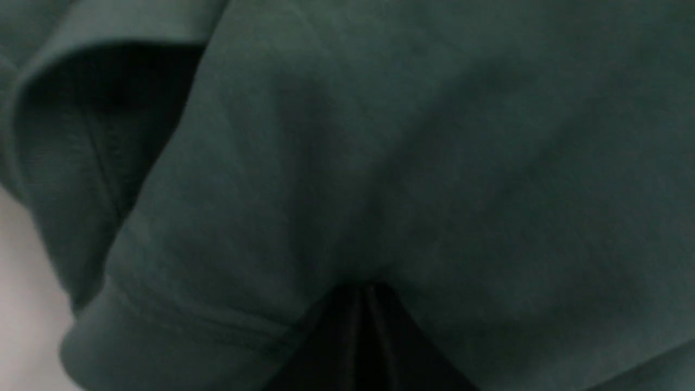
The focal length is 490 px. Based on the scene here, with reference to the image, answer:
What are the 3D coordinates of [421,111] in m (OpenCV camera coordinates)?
(0.014, -0.018, 0.099)

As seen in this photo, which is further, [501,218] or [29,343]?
[29,343]

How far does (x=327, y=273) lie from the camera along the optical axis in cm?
11.0

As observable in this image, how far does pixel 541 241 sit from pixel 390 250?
0.106 feet

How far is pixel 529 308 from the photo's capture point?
11.0 centimetres

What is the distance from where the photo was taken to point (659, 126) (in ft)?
0.329

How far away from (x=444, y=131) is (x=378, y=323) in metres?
0.041

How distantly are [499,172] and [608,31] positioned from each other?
0.035 metres

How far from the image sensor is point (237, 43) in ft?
0.319

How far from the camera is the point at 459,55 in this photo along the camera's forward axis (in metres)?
0.098

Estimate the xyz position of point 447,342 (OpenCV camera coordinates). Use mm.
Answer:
(23, 33, 115)

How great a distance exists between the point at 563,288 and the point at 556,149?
3.1cm

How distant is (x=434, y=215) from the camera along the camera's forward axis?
0.345ft

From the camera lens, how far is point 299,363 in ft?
0.268

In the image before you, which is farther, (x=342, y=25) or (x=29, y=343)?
(x=29, y=343)

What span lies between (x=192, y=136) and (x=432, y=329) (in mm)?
68

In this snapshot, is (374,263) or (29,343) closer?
(374,263)

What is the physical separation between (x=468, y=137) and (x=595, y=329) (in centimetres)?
5.3

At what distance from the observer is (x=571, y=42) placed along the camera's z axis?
3.87 inches

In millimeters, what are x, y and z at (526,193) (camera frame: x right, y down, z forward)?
(37, -2, 104)

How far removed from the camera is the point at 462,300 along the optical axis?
110 millimetres
